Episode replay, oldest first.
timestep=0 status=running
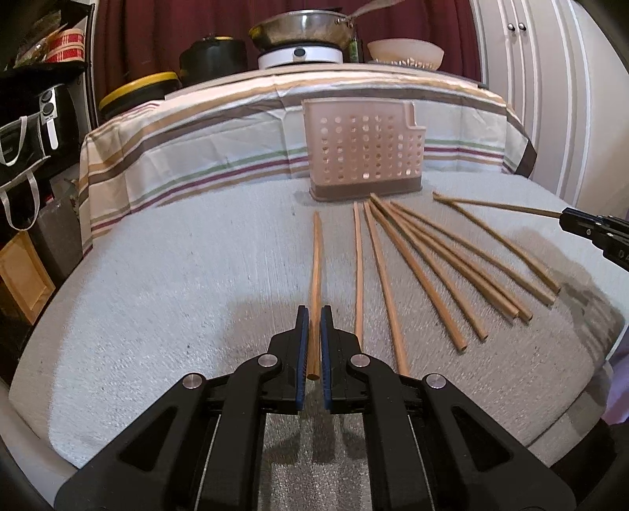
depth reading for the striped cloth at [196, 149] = 0.47 metres
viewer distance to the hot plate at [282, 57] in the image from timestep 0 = 0.48 metres
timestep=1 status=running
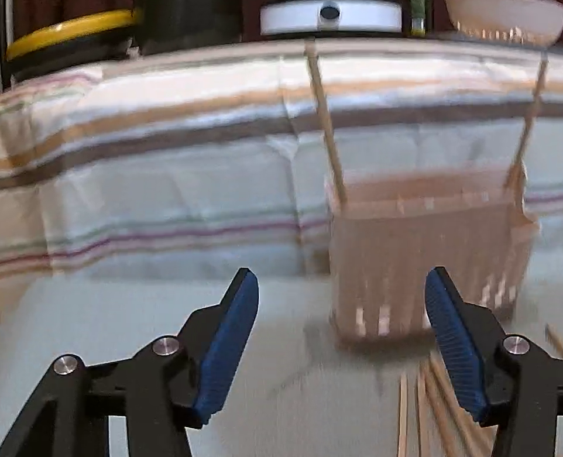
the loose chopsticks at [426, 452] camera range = 0.21 metres
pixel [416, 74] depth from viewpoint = 0.40 metres
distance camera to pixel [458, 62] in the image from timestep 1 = 0.41 metres
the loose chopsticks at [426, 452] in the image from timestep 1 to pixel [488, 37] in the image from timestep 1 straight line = 0.57 metres
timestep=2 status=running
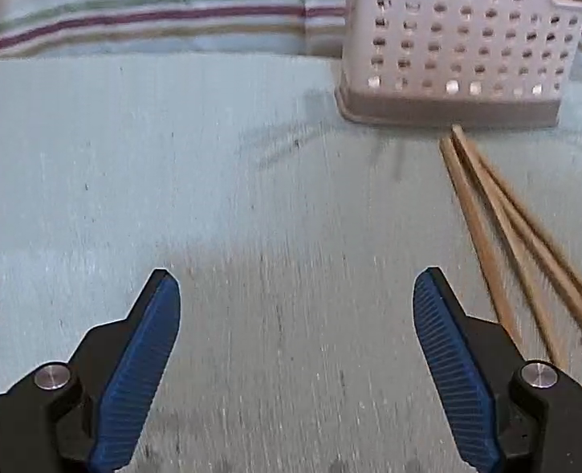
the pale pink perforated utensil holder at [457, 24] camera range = 0.30 metres
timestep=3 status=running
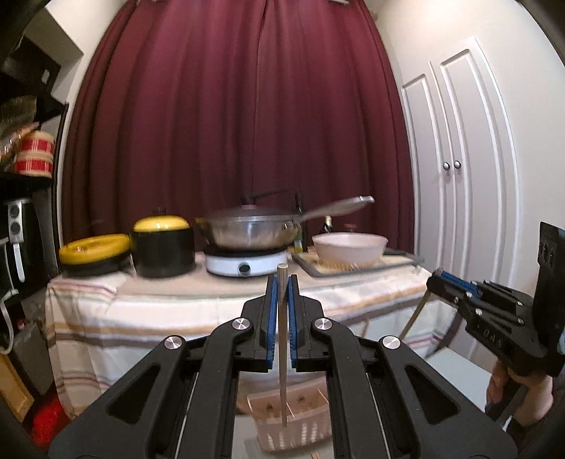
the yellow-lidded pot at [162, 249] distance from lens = 0.55 metres
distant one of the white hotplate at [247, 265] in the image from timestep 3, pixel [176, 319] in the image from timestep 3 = The white hotplate at [247, 265] in the image from timestep 3
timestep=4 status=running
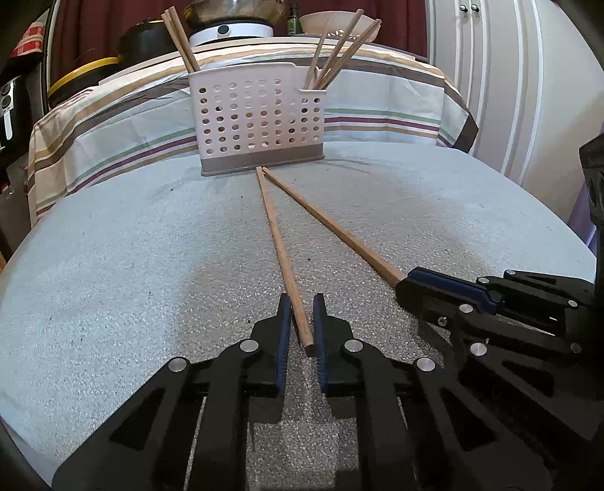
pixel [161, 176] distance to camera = 0.30 metres
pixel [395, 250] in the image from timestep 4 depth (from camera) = 0.17 metres
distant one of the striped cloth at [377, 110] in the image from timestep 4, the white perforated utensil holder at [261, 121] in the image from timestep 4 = The striped cloth
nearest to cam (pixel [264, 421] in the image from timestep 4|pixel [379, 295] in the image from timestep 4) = Pixel [264, 421] in the image from timestep 4
